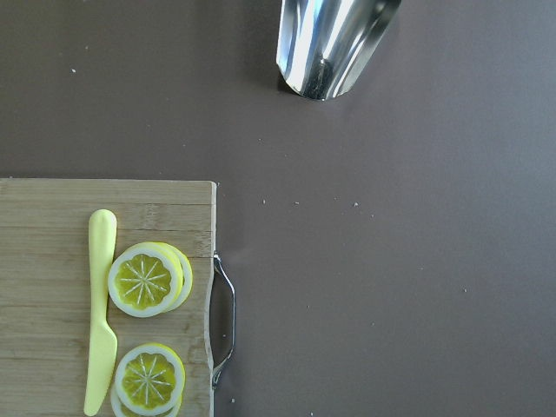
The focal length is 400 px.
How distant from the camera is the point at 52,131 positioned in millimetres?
360

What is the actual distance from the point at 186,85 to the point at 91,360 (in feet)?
0.821

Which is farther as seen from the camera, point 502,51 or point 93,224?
point 502,51

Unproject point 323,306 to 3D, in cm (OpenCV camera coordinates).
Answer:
(3.9, 8.8, 35.6)

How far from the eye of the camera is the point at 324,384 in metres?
0.356

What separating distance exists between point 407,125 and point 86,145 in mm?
288

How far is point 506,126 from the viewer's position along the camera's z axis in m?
0.356

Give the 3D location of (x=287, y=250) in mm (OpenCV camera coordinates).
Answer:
(8, 39, 357)

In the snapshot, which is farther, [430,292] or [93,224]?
[430,292]

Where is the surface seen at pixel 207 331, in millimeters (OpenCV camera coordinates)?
(-62, 108, 348)

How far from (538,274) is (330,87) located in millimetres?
247

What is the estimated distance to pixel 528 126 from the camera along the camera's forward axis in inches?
14.02

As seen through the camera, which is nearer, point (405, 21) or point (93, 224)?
point (93, 224)

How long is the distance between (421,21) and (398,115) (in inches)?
3.44

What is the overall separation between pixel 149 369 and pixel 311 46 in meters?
0.301

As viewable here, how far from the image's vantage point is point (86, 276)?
342mm

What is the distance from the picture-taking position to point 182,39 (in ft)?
1.183

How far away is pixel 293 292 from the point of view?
0.357 meters

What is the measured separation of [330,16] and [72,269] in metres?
0.304

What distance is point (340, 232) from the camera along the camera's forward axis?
357 millimetres

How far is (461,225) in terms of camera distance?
1.168 ft
